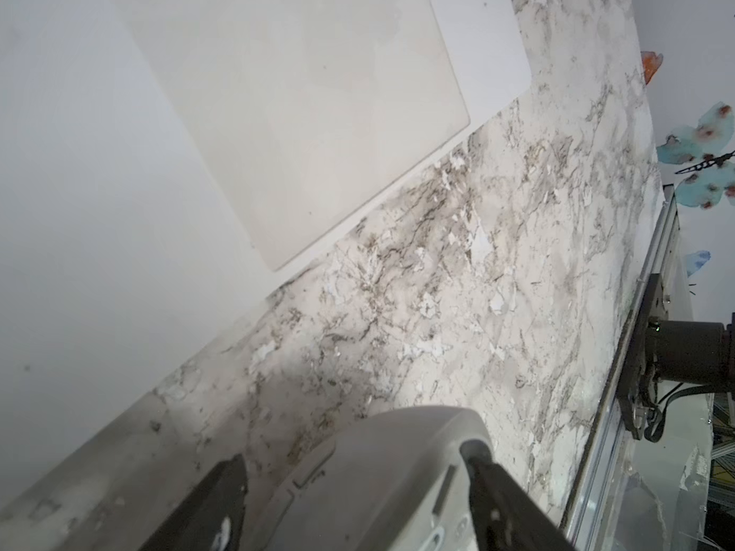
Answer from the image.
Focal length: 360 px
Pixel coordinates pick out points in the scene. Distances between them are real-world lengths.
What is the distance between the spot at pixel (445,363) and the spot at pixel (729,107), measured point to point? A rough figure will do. Somewhere around 24 in.
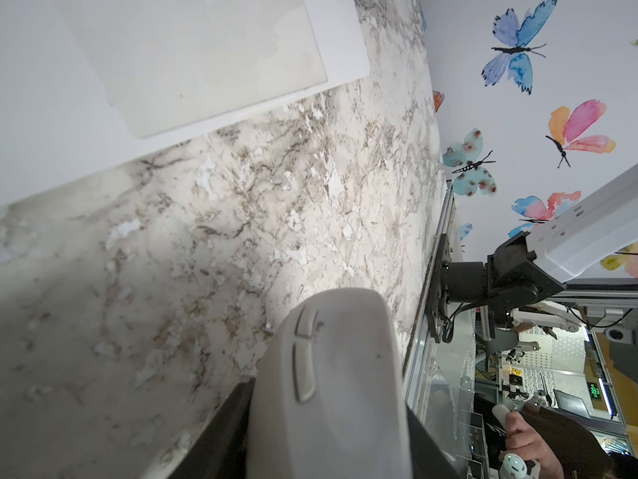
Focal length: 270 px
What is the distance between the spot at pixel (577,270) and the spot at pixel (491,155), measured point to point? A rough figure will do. Somewhere around 14 in.
